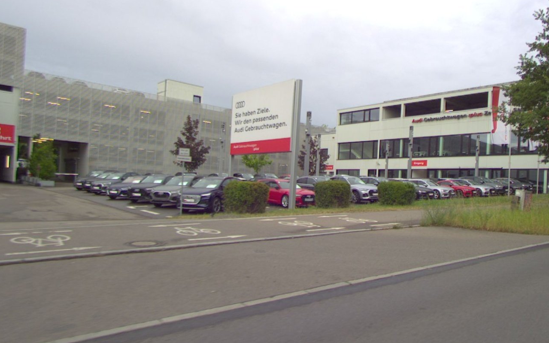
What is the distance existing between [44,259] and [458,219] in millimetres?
11770

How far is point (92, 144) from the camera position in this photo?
56.3m

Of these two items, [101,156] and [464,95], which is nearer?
[464,95]

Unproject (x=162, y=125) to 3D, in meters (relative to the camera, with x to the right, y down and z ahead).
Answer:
(-15.86, -6.17, 61.88)

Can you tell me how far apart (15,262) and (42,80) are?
5332 cm

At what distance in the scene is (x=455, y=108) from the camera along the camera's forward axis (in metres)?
58.0

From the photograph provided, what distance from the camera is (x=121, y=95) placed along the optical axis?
58.5m

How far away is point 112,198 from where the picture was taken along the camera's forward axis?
2630 cm

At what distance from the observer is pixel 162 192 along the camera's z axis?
21.5 m

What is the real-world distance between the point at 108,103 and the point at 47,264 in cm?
5464

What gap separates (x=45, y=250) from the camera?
7602mm

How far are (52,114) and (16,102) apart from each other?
12.4 ft

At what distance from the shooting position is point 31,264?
6.85 m

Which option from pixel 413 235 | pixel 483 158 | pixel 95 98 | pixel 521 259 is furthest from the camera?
pixel 95 98

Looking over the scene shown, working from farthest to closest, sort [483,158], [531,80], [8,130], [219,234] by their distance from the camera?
[8,130] → [483,158] → [531,80] → [219,234]

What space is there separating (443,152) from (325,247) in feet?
153

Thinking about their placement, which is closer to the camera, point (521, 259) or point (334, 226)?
point (521, 259)

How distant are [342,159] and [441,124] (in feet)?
55.7

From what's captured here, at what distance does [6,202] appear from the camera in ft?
68.8

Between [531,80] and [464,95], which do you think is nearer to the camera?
[531,80]

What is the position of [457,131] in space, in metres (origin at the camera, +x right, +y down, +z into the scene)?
(22.47, -4.77, 50.90)

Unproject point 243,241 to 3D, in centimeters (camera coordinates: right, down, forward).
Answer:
(-66, 146, 919)

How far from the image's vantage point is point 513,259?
8.35m
